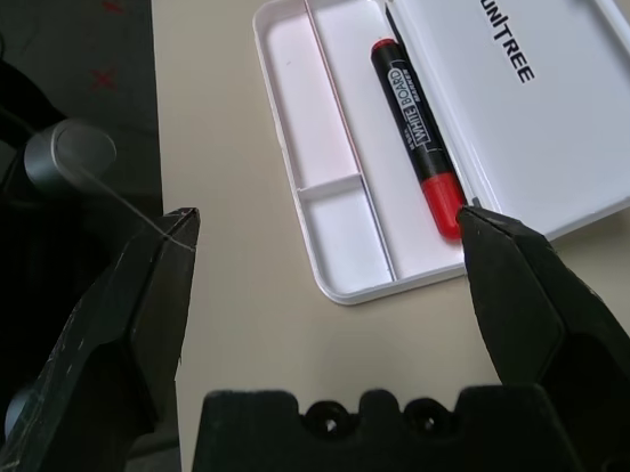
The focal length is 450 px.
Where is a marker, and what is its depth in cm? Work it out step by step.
Position in the image: (416, 146)
Edges: (406, 146), (434, 135)
Size in pixels = sqrt((434 - 406)^2 + (146 - 135)^2) = 30 px
Actual size: about 1.5 cm
Distance from the camera = focal length * actual size / size in pixels = 450 * 1.5 / 30 = 22.5 cm
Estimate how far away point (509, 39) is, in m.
0.21
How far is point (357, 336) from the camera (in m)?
0.23
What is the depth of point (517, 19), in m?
0.21
